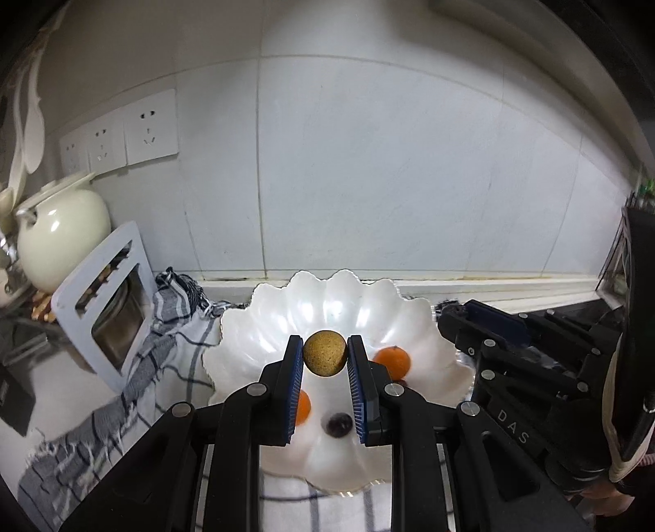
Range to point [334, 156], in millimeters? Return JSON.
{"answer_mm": 285}
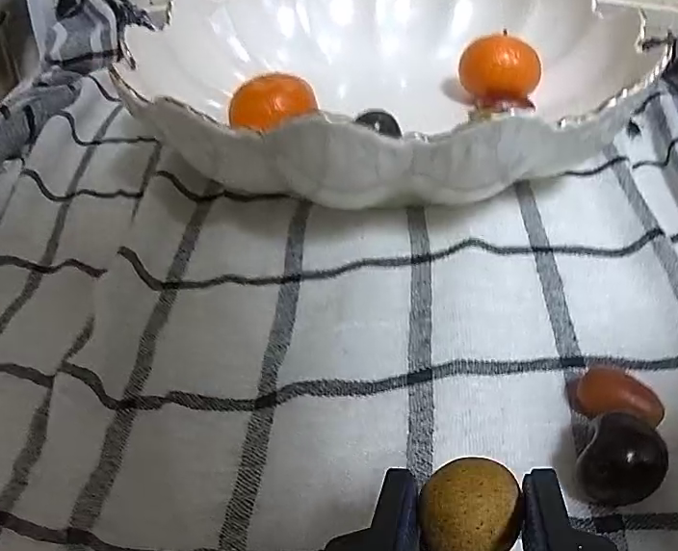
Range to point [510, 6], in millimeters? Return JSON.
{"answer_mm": 371}
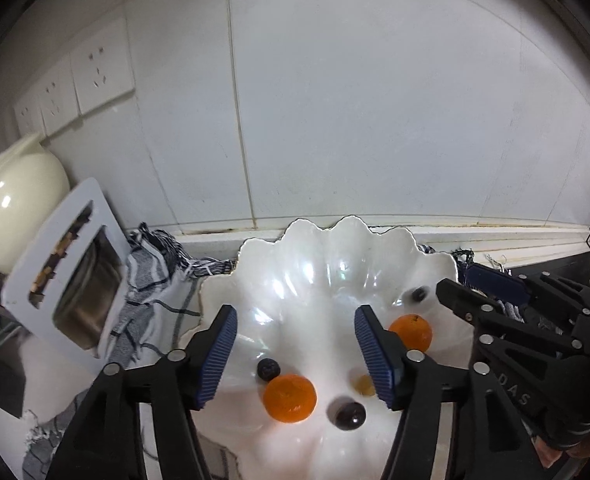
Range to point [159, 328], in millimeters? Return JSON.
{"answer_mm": 232}
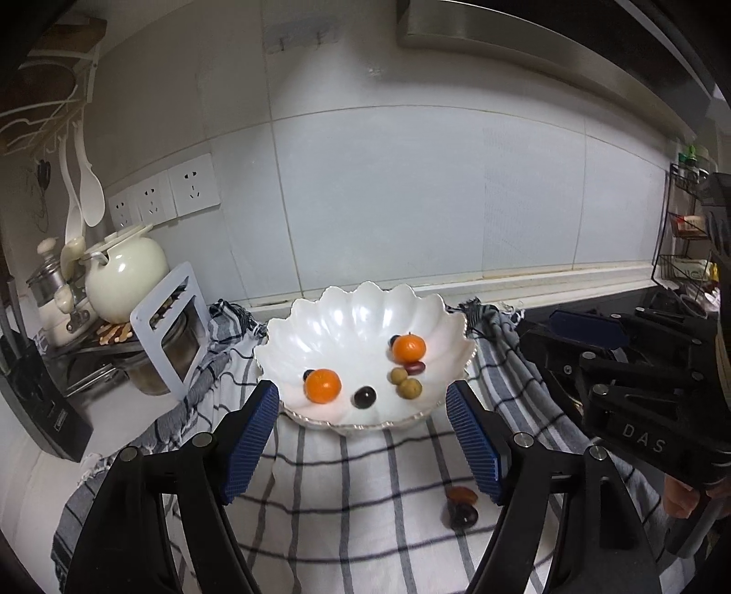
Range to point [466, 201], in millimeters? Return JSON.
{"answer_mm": 432}
